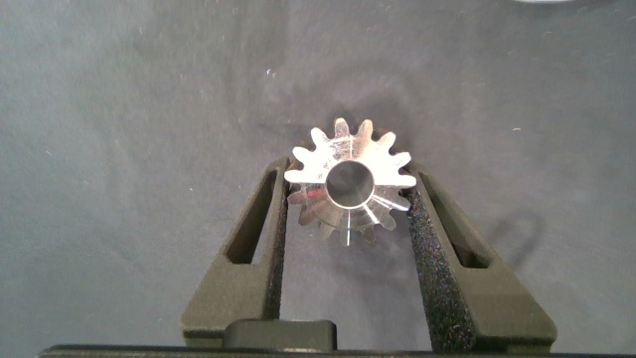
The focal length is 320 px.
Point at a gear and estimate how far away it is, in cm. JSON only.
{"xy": [341, 194], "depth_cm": 10.8}
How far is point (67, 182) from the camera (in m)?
0.17
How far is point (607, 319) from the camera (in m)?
0.18
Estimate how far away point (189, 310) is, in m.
0.07
